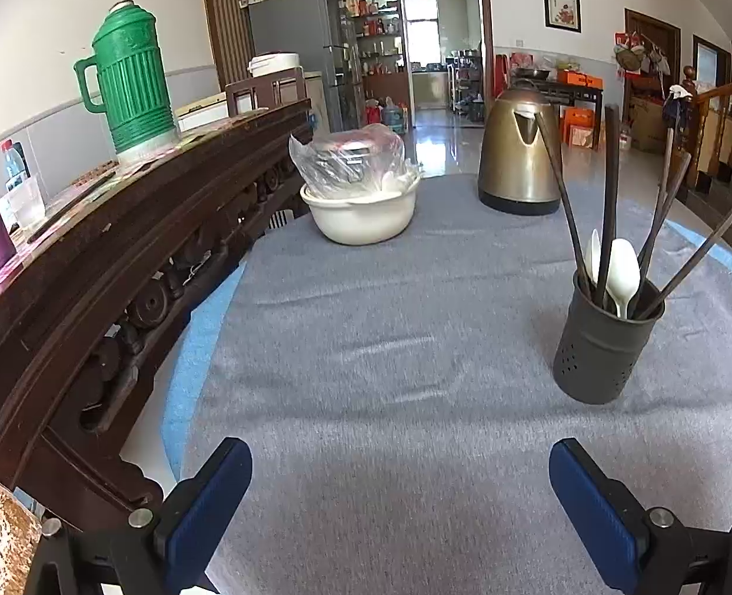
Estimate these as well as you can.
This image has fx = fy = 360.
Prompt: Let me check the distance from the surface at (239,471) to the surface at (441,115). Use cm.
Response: 487.8

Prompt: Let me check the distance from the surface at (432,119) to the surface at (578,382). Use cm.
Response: 461.6

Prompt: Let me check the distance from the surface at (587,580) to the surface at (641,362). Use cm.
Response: 22.9

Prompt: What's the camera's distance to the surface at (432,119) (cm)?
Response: 417.6

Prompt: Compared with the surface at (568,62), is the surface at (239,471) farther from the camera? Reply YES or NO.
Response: NO

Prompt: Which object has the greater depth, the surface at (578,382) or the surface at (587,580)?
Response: surface at (578,382)

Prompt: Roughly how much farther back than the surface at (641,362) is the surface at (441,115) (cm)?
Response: 392.4

